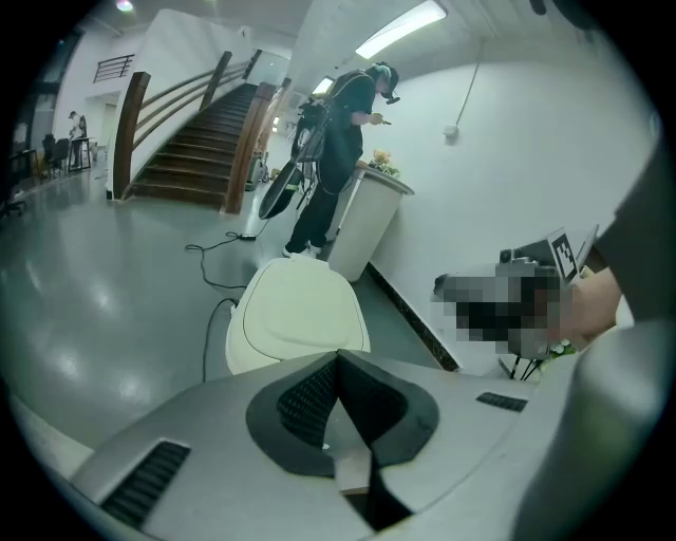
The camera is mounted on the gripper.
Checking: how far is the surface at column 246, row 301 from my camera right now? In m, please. Approximately 0.222 metres
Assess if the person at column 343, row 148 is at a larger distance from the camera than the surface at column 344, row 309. Yes
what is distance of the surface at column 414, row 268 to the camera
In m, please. Approximately 1.081 metres
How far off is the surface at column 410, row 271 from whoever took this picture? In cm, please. Approximately 111.3 centimetres
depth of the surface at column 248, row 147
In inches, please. Approximately 44.9 inches
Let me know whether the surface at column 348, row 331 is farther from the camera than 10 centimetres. Yes
